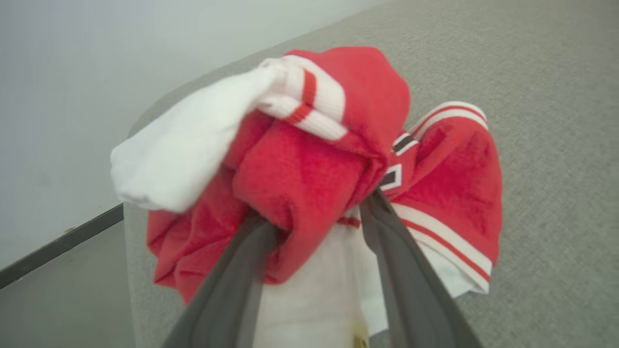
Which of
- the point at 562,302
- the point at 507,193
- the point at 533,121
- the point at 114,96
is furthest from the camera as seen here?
the point at 114,96

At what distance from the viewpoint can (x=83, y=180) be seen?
529 millimetres

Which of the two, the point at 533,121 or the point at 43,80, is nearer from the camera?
the point at 533,121

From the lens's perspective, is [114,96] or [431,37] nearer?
[431,37]

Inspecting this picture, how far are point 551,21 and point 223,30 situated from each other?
50.8 cm

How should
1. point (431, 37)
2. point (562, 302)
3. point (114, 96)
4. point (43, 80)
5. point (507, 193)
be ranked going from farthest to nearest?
point (114, 96), point (43, 80), point (431, 37), point (507, 193), point (562, 302)

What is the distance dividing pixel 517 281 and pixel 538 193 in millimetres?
59

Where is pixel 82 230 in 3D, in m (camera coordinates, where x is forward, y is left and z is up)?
(0.551, 0.539, -0.139)

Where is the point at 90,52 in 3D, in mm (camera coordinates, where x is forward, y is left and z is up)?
(398, 379, 208)

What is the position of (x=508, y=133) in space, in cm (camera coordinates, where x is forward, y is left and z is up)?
(17.1, -14.4, 2.9)

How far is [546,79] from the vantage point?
195 mm

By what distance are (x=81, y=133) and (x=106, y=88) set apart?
11.6 centimetres

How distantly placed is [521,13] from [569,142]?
194mm

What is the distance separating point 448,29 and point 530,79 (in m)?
0.107

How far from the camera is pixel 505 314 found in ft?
0.368

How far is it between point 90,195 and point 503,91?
76.6 centimetres

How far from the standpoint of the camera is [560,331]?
0.339 ft

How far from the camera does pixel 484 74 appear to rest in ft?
0.693

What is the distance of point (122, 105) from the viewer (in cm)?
47.5

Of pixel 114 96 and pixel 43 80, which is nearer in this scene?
pixel 43 80

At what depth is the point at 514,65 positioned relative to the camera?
0.693 ft

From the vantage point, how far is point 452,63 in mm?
227

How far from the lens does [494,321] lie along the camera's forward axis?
0.365 feet
